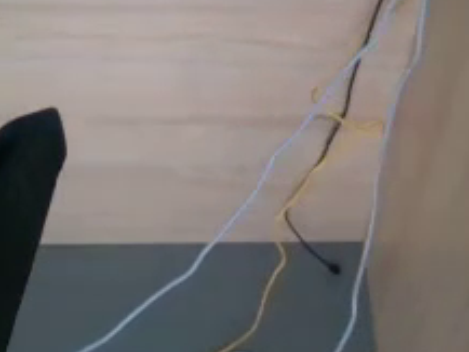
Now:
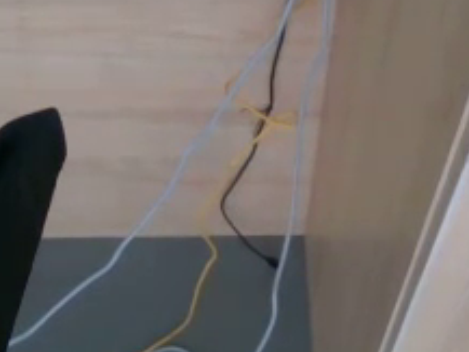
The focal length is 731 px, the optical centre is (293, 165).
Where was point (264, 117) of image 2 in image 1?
[342, 125]
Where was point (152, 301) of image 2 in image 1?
[217, 307]
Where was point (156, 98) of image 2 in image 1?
[233, 106]
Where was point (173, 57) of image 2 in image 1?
[254, 65]
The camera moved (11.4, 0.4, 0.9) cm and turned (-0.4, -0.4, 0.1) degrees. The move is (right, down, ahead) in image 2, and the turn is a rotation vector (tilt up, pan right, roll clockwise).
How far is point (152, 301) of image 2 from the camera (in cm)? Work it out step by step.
Match in image 1: (217, 307)
Lens distortion: small
Corrected for the turn = (217, 307) rotated by (0.4, 0.4, -0.1) degrees = (222, 302)
Shift in x = 222 - 152 = 70 px
Pixels from centre = 222 - 293 = -71 px
Depth = (focal length × move right - pixels from centre × move ahead) / shift = (731 × 11.4 - (-71) × 0.9) / 70 = (8333.4 - (-63.9)) / 70 = 8397.3 / 70 = 120.0 cm
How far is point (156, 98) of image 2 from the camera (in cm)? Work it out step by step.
Match in image 1: (233, 106)
Lens distortion: small
Corrected for the turn = (233, 106) rotated by (0.4, 0.4, -0.1) degrees = (238, 101)
Shift in x = 238 - 156 = 82 px
Pixels from centre = 238 - 293 = -55 px
Depth = (focal length × move right - pixels from centre × move ahead) / shift = (731 × 11.4 - (-55) × 0.9) / 82 = (8333.4 - (-49.5)) / 82 = 8382.9 / 82 = 102.2 cm
